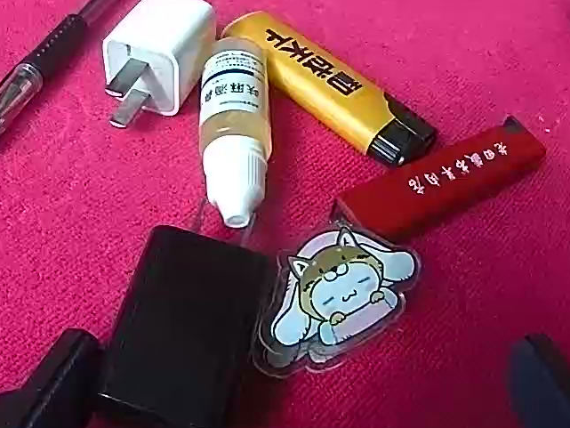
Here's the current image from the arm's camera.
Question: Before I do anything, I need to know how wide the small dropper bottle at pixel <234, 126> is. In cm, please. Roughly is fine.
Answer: That'd be about 2 centimetres.

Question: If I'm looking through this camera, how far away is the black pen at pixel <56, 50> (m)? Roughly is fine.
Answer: Close to 0.16 metres.

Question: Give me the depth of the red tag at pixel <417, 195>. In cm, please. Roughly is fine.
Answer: It's roughly 15 centimetres from the lens.

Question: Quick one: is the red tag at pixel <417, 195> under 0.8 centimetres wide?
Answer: no

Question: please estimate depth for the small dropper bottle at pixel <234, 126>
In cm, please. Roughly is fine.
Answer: 14 centimetres from the camera.

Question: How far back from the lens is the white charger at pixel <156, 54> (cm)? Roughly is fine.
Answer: Somewhere near 15 centimetres.

